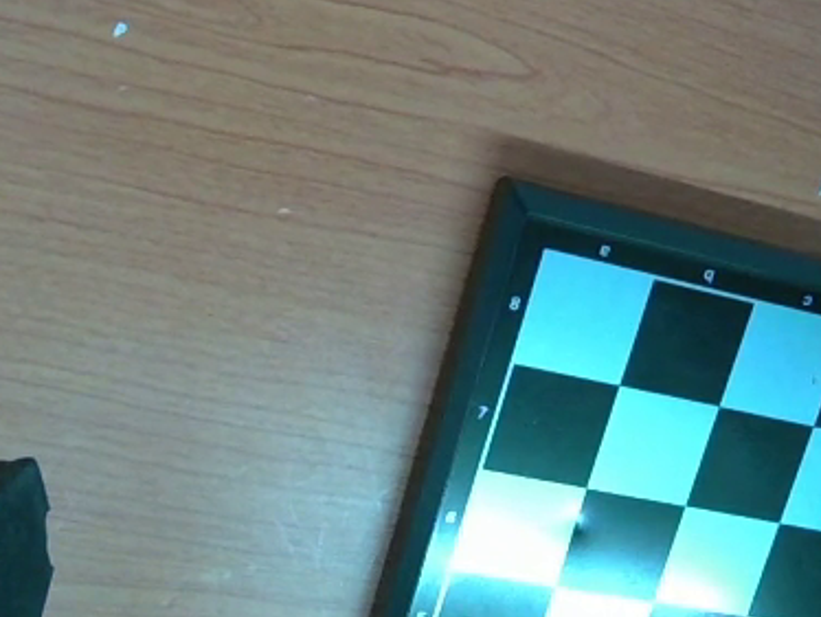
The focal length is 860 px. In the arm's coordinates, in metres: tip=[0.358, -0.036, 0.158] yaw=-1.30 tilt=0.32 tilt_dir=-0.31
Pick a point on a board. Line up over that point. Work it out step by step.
Board: at (668, 391)
Spot straight below the gripper: (348, 245)
Error right in the image ≈ 0.088 m
Error up in the image ≈ -0.042 m
Image right, in the arm's axes = (cos(yaw), sin(yaw)) = (cos(-1.30), sin(-1.30)) = (0.267, -0.964)
Image up, in the arm's axes = (-sin(yaw), cos(yaw)) = (0.964, 0.267)
Move = error right × image right + error up × image up = 0.088 × (0.267, -0.964) + (-0.042) × (0.964, 0.267) = (-0.017, -0.096) m
Goal = tip + move = (0.358, -0.036) + (-0.017, -0.096) = (0.341, -0.132) m
Distance to move = √((-0.017)² + (-0.096)²) = 0.097 m
Lined up to begin with (within 0.02 m)? 0.097 ≥ 0.02, so no
